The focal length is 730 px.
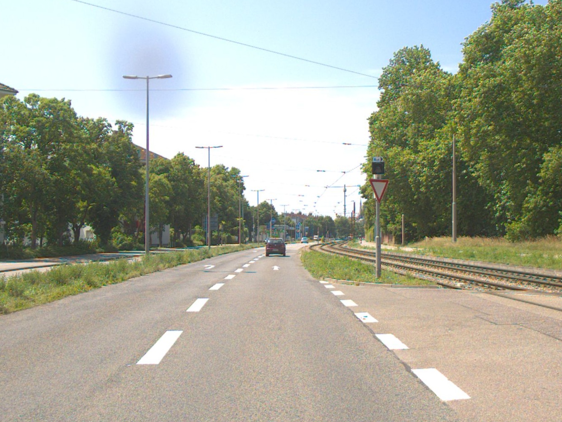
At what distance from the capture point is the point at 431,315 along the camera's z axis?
43.8 ft

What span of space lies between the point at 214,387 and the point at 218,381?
31cm

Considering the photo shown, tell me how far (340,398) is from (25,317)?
9.07 metres

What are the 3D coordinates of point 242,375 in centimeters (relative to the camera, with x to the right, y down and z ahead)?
(-42, 170, 791)

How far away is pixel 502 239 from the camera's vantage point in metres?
75.4

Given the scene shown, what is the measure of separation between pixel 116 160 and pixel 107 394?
2830 inches

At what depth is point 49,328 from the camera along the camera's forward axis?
1253 cm

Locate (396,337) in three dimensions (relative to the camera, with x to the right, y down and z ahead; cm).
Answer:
(169, 178, 1071)

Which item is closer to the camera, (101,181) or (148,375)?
(148,375)

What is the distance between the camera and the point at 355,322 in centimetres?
1296

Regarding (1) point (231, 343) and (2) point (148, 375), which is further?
(1) point (231, 343)

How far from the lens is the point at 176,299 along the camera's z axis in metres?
18.4

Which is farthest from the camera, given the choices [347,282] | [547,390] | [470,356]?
[347,282]

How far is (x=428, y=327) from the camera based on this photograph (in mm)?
11631

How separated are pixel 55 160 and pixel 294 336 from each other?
5223 cm

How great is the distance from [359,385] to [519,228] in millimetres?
60992

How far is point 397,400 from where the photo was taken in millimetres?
6705

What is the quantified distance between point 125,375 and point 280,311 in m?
7.41

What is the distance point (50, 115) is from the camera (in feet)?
182

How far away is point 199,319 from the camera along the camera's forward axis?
13399mm

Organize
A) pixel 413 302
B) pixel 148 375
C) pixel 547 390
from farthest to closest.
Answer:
pixel 413 302 → pixel 148 375 → pixel 547 390

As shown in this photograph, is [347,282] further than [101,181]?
No

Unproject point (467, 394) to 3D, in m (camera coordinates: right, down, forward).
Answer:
(1.72, 1.62, 6.74)
